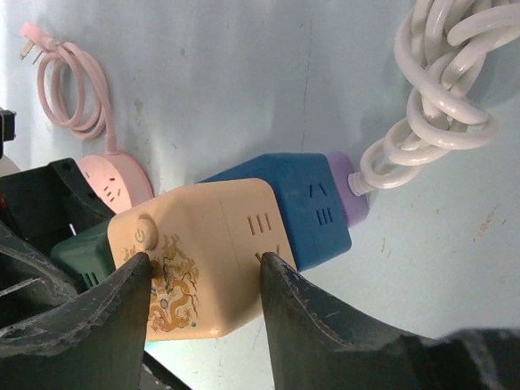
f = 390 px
Would the small round button at (144, 236) mostly fit inside a crop of the image's left half?
Answer:
Yes
For the quickest grab of the small round button at (144, 236), should the gripper parked at the right or left edge of the picture be used?
Answer:
Left
